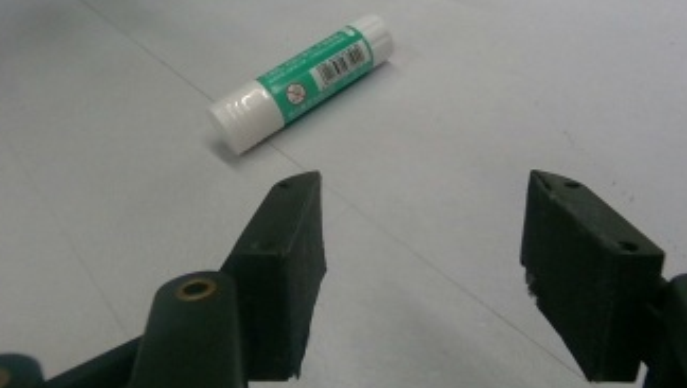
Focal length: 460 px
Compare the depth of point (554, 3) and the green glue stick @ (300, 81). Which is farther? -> Point (554, 3)
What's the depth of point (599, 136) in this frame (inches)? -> 7.3 inches
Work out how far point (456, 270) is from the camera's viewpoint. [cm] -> 16.2 centimetres
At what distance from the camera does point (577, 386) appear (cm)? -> 13.2 centimetres
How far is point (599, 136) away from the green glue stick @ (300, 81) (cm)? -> 13.3 centimetres
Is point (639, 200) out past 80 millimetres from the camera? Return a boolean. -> True
